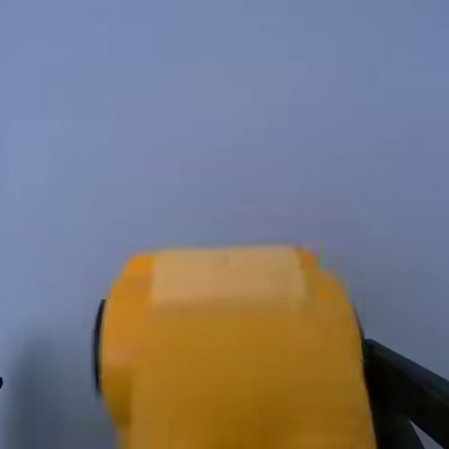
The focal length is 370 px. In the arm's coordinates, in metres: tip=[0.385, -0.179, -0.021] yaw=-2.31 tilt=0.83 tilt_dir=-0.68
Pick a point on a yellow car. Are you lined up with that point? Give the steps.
Yellow car: at (244, 355)
Where the gripper would land if it went straight down: (174, 363)
Offset right in the image ≈ 0.015 m
Offset up in the image ≈ 0.000 m
Image right, in the arm's axes = (cos(yaw), sin(yaw)) = (cos(-2.31), sin(-2.31)) = (-0.674, -0.739)
Image up, in the arm's axes = (-sin(yaw), cos(yaw)) = (0.739, -0.674)
Move = offset right × image right + offset up × image up = 0.015 × (-0.674, -0.739) + 0.000 × (0.739, -0.674) = (-0.010, -0.011) m
Goal = tip + move = (0.385, -0.179) + (-0.010, -0.011) = (0.375, -0.190) m
Distance to move = √((-0.010)² + (-0.011)²) = 0.015 m
Lined up (within 0.02 m)? 0.015 < 0.02, so yes
